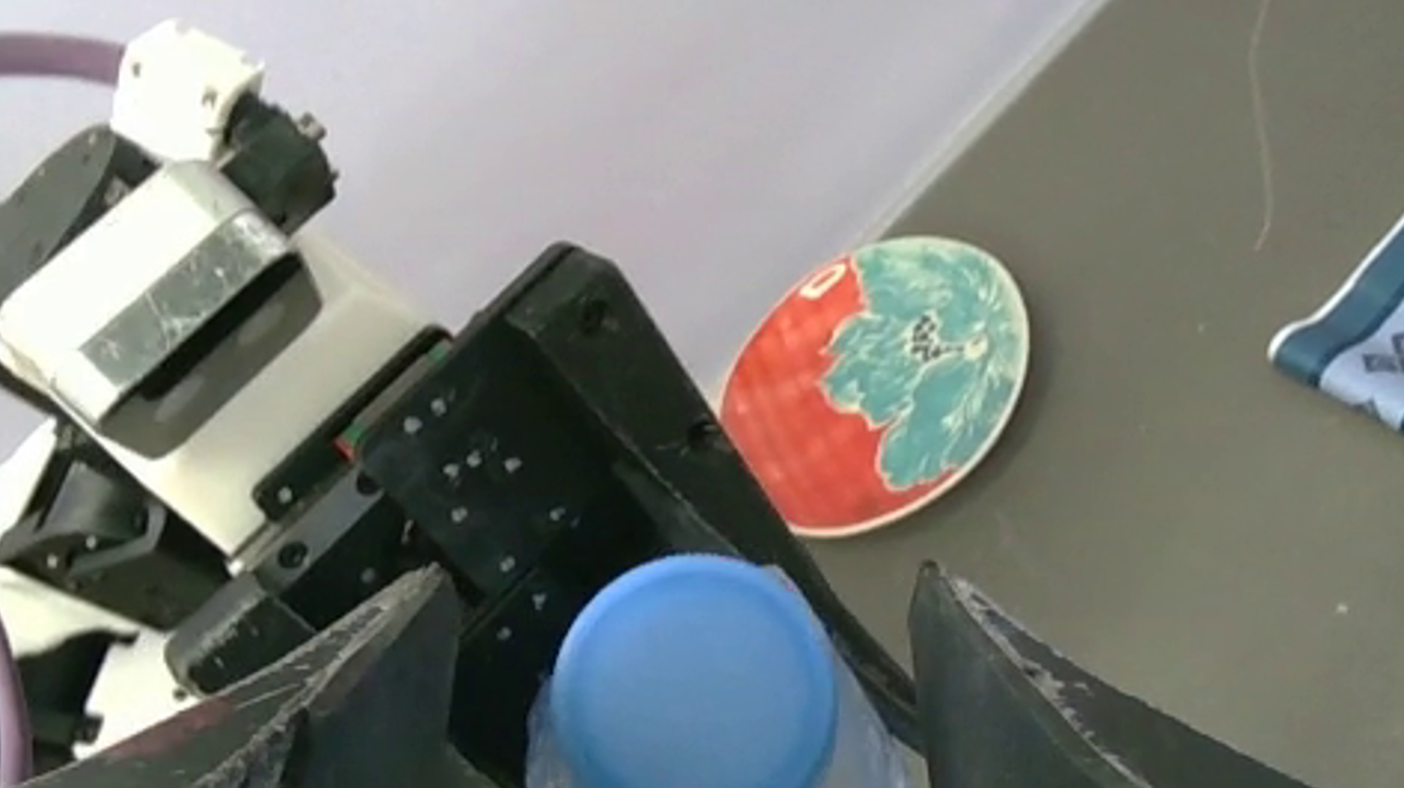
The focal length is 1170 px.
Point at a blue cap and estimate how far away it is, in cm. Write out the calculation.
Location: (697, 691)
Opposite edges: (551, 703), (837, 703)
Apparent span = 837 − 551 = 286 px
Physical span ≈ 3.1 cm
Distance = focal length × physical span / apparent span = 1170 × 3.1 / 286 = 12.7 cm
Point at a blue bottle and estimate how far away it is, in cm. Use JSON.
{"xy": [718, 774], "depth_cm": 12.4}
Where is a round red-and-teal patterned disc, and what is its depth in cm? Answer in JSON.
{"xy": [876, 382], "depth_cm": 74.9}
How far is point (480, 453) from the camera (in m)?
0.230
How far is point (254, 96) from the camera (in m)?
0.198
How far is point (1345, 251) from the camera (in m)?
0.620
